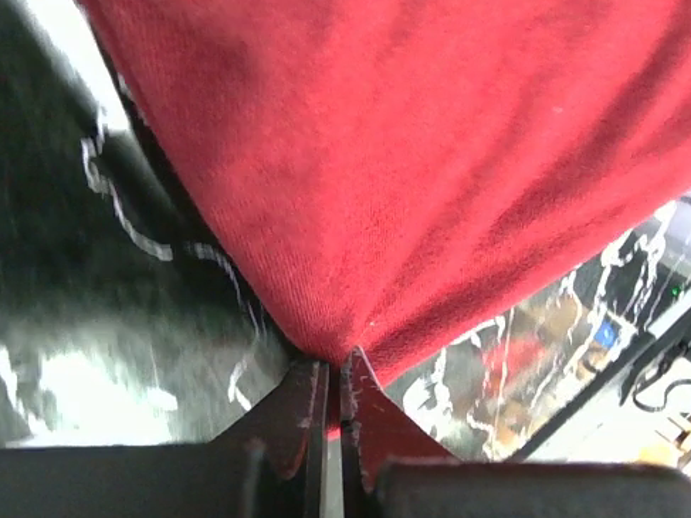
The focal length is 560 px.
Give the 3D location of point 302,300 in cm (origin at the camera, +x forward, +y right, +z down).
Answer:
(13.7, -1.1, 1.0)

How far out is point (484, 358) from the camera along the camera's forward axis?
9.88 inches

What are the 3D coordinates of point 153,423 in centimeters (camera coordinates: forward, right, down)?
(13.4, -4.7, 4.1)

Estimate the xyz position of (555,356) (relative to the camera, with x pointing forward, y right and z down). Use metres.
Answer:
(0.321, 0.123, 0.057)

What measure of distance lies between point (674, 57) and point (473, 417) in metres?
0.189

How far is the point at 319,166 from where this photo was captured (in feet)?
0.412

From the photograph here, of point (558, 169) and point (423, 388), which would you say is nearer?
point (558, 169)

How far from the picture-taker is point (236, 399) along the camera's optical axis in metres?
0.150

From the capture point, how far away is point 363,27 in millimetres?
113

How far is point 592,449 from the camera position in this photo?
1.947 feet

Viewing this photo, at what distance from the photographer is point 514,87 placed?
0.499 feet

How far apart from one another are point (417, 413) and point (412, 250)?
0.109 metres

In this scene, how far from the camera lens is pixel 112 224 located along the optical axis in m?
0.099

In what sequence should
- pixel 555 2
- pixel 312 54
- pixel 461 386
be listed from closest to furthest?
pixel 312 54 → pixel 555 2 → pixel 461 386

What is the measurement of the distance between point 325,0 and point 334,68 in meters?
0.013

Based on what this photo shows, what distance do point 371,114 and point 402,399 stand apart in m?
0.130

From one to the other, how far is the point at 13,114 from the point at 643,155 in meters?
0.185

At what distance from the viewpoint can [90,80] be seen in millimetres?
84

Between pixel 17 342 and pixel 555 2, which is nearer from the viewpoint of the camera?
pixel 17 342

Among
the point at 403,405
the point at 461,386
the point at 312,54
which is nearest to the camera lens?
the point at 312,54

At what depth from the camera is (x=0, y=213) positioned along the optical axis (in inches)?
3.37

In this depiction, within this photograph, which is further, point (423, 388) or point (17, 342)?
point (423, 388)
